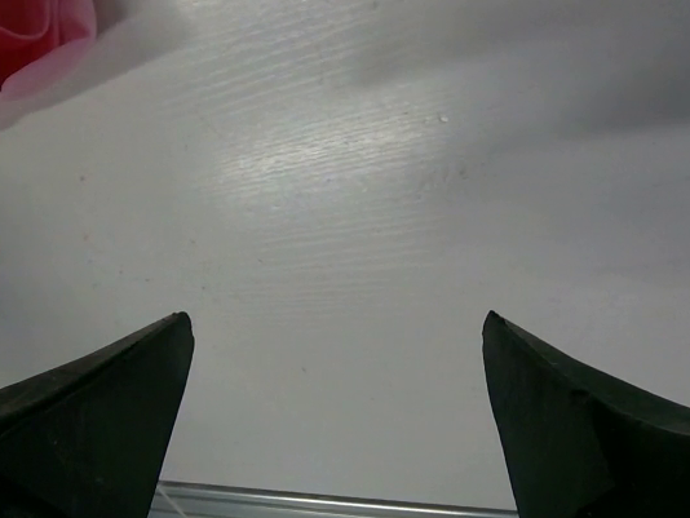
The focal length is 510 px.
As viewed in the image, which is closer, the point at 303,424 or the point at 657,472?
the point at 657,472

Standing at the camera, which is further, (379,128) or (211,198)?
(211,198)

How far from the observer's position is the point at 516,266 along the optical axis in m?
0.227

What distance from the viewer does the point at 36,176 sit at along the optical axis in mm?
281

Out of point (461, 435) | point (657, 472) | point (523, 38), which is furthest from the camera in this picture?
point (461, 435)

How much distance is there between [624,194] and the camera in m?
0.195

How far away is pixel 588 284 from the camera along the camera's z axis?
22.2 centimetres

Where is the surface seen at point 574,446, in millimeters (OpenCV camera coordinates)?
(39, 32, 86)

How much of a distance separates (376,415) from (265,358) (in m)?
0.078

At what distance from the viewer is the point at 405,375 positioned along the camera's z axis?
0.287 meters

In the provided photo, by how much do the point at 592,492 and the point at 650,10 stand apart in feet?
0.502

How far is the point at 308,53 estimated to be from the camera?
0.654 ft

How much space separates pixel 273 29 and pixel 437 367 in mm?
186

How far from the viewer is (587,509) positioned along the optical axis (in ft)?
0.265

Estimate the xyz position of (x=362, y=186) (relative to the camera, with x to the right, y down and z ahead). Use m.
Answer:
(0.008, -0.032, 0.226)

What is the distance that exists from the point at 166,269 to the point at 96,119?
0.291 ft

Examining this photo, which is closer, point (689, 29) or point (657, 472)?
point (657, 472)

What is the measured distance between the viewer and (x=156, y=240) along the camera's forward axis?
283 mm

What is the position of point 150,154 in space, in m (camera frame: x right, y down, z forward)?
(-0.095, -0.051, 0.250)

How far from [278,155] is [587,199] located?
0.432 feet

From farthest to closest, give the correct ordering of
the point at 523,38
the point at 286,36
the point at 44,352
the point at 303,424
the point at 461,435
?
the point at 44,352
the point at 303,424
the point at 461,435
the point at 286,36
the point at 523,38

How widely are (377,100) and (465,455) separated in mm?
226

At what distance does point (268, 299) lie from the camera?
28.4 cm
